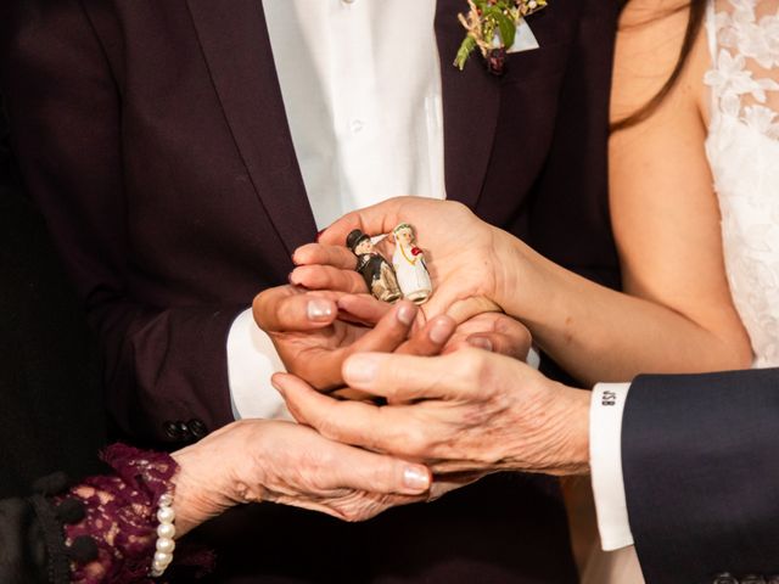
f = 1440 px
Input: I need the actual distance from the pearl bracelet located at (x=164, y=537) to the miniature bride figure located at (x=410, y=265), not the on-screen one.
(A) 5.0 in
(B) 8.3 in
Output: B
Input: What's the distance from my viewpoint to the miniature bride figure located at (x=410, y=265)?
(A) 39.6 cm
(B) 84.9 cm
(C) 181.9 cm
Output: B
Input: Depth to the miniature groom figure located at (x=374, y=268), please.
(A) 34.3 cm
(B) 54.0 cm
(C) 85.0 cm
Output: C
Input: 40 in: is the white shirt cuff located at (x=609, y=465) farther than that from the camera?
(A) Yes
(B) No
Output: B
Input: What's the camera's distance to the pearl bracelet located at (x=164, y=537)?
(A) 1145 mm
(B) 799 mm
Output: B
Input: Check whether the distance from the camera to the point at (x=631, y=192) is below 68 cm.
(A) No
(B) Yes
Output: A
